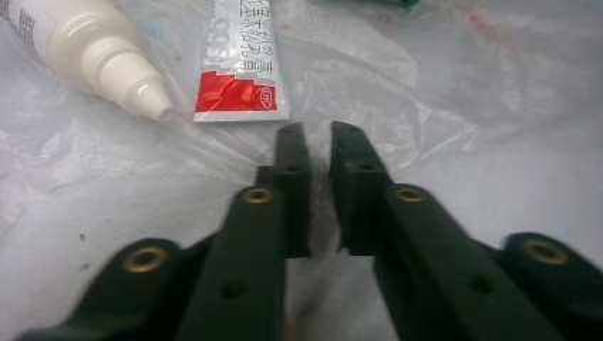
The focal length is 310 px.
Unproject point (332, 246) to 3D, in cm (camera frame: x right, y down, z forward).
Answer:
(0.9, 2.3, 9.4)

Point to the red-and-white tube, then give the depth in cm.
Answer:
[242, 57], 11.9 cm

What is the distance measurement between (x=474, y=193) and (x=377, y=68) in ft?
0.204

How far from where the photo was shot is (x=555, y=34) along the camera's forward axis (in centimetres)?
14.3

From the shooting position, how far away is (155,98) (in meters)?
0.100

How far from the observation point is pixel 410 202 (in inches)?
2.64

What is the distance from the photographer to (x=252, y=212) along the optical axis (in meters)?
0.064

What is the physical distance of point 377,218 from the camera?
0.074 meters

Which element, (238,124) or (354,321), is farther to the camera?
(238,124)

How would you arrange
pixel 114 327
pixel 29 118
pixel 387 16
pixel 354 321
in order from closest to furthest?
1. pixel 114 327
2. pixel 354 321
3. pixel 29 118
4. pixel 387 16

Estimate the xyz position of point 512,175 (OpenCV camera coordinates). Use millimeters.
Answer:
(76, 2, 111)

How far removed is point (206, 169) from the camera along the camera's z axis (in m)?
0.106

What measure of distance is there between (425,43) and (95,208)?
0.475 ft

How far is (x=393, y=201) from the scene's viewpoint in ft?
0.221

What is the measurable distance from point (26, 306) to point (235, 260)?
3.09 inches

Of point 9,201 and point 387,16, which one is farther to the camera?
point 387,16

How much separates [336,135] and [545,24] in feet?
0.432

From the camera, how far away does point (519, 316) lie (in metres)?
0.042

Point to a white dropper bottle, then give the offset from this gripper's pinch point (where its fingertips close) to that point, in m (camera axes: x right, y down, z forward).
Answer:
(78, 43), offset (-0.076, -0.036, -0.009)
